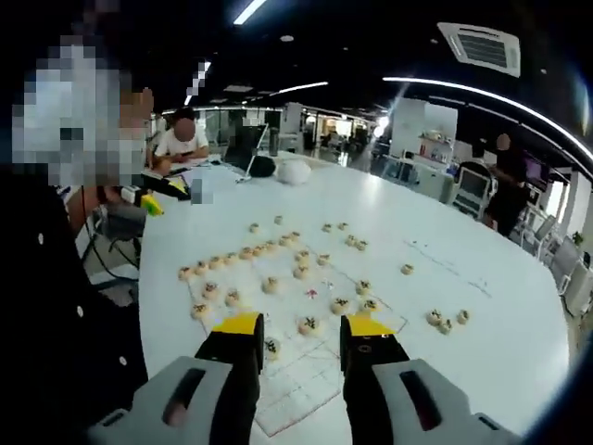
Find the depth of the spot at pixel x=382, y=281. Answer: I'd say 32.1 cm.
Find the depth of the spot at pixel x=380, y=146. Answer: I'd say 469.7 cm.
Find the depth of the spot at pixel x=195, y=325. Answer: I'd say 20.7 cm.
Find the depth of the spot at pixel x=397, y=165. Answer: I'd say 355.2 cm.
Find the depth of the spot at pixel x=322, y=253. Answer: I'd say 36.7 cm.
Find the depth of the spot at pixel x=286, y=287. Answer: I'd say 29.6 cm.
